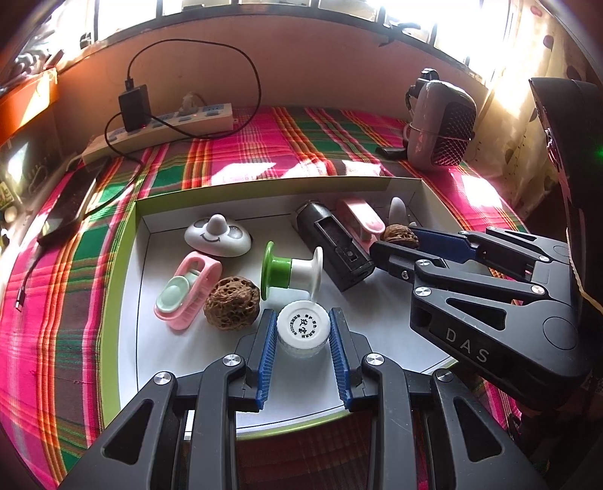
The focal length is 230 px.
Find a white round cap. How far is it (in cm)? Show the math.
Position in the image: (302, 323)
Opposite edges: (303, 300), (303, 357)
Size in the image = 357 − 300 = 57 px
True size ≈ 2.9 cm
Distance from the camera = focal length × true size / size in the image = 230 × 2.9 / 57 = 11.7 cm
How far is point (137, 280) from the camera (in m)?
0.124
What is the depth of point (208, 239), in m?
0.131
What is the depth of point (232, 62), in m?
0.288
